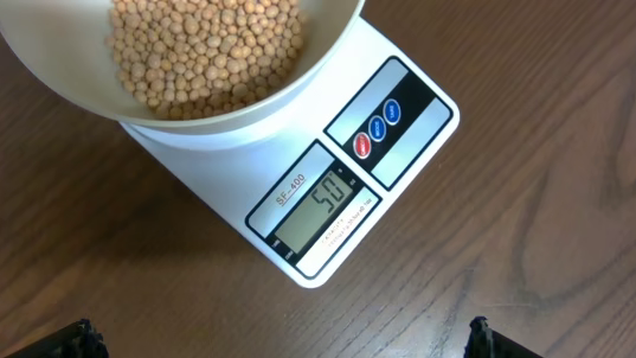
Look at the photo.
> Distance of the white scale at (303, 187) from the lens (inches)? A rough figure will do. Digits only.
9
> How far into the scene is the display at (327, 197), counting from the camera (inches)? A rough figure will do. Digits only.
9
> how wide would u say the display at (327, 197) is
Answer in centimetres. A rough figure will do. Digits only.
2
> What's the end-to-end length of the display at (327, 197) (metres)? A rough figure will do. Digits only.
0.05
